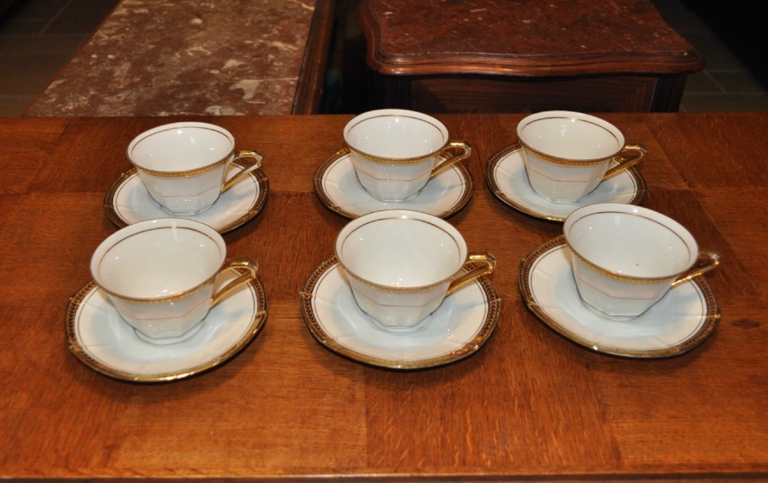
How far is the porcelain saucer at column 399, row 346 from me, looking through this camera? 78.7 cm
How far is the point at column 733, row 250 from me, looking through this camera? 89.8 cm
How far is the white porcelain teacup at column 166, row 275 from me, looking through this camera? 83.7 cm
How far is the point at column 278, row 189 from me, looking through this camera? 97.0 cm
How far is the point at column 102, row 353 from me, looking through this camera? 77.4 cm
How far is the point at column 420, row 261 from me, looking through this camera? 84.5 cm
